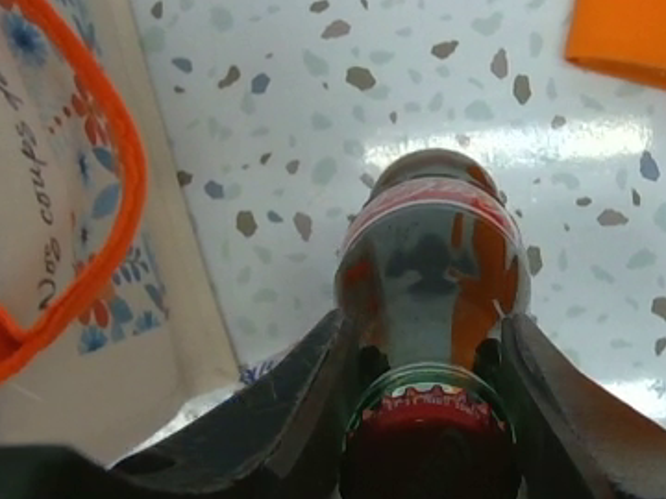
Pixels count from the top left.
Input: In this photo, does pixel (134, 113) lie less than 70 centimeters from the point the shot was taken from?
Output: yes
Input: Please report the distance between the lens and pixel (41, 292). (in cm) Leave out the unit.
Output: 33.2
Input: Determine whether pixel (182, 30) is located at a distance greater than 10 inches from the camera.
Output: yes
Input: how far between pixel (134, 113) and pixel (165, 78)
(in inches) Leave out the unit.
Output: 1.5
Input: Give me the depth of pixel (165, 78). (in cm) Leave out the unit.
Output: 53.5
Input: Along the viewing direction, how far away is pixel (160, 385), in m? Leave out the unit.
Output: 0.464
